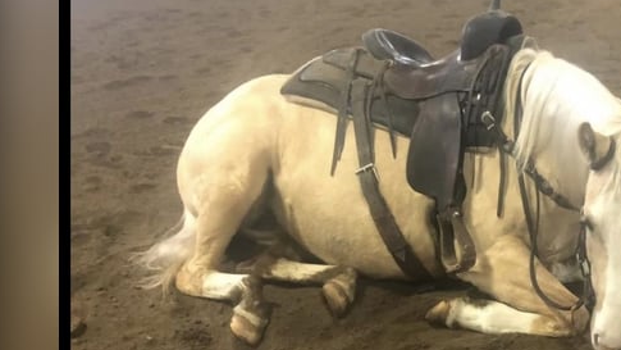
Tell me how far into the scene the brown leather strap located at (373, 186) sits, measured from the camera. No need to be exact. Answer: 3.7m
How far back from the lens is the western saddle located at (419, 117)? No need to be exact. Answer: 3.7m
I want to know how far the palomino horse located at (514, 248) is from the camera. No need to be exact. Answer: 3.6m
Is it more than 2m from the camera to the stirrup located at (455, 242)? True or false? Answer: true
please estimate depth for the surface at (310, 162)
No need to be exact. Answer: 3.7m
